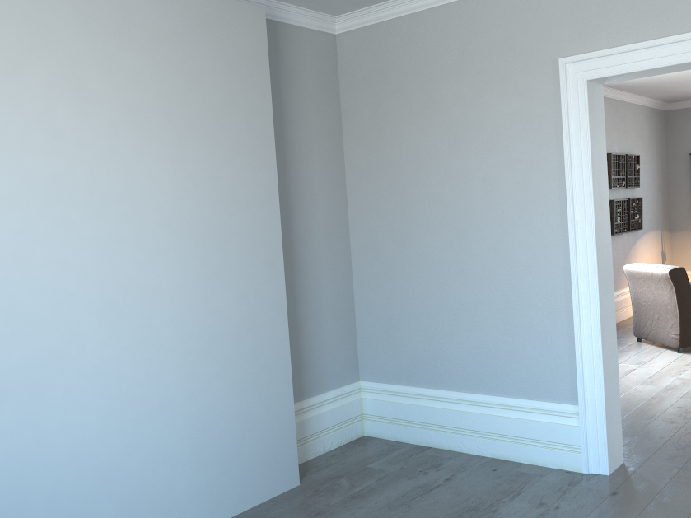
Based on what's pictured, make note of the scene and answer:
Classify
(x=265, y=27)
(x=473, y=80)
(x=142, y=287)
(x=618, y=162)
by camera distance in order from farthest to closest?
(x=618, y=162), (x=473, y=80), (x=265, y=27), (x=142, y=287)

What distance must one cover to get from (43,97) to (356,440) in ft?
9.47

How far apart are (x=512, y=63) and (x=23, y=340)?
2.82 m

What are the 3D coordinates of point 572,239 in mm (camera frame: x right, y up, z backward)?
(1197, 104, -3828)

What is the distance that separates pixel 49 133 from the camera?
9.72ft

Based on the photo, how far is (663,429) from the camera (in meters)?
4.53

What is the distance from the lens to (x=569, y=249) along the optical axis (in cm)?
388

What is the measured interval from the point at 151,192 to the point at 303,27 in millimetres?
1772

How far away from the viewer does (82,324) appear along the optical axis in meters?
3.06

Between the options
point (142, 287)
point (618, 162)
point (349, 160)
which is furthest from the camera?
point (618, 162)

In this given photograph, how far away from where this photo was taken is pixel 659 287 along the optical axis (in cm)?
681

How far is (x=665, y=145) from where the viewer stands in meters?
10.2

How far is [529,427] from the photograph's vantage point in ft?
13.4

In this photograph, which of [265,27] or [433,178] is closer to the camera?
[265,27]

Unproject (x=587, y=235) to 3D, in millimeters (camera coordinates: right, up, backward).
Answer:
(1265, 125, -3797)

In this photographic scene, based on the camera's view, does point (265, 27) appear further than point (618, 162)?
No

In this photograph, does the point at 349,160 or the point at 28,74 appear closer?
the point at 28,74

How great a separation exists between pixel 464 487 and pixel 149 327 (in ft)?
5.97

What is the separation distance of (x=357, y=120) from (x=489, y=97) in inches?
38.0

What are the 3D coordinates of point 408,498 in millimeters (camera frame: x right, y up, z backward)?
(319, -1219, -3736)

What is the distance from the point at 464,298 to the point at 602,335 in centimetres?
83

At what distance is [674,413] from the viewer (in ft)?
15.9

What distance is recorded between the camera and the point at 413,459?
4311 mm
